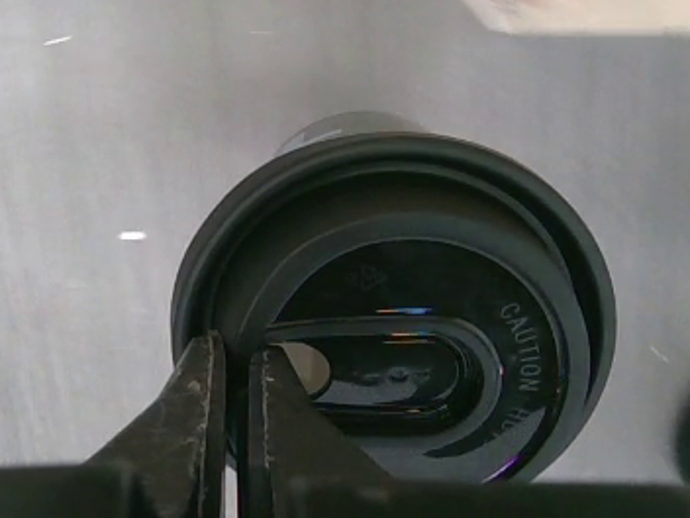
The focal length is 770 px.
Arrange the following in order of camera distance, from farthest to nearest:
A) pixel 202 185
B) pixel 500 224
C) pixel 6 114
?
pixel 202 185 → pixel 6 114 → pixel 500 224

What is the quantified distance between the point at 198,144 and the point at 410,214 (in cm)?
18.9

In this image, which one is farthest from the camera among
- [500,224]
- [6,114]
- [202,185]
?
[202,185]

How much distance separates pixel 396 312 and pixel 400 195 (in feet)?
0.07

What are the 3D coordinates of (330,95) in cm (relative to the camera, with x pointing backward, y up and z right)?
(-31.5, 6.7, -0.7)

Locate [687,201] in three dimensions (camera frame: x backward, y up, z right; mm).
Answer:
(-374, 27, 157)

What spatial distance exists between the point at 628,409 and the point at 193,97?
0.26 metres

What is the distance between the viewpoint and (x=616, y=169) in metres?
0.36

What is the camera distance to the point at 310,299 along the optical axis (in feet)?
0.46

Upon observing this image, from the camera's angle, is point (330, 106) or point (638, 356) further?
point (638, 356)

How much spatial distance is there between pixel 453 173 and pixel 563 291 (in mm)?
29

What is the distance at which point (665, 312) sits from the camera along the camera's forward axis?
389 mm

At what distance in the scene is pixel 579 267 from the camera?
0.15 meters

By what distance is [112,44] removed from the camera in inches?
11.27

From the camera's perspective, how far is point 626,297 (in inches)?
14.99

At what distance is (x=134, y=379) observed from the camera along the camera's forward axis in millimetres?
327

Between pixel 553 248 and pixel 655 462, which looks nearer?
pixel 553 248

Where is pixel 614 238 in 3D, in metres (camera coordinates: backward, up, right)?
(-0.370, 0.009, 0.123)

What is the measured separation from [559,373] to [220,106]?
197mm

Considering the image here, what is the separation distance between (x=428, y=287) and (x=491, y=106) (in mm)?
211

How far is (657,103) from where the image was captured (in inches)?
13.98

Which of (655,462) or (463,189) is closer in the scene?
(463,189)

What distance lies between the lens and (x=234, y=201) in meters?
0.14
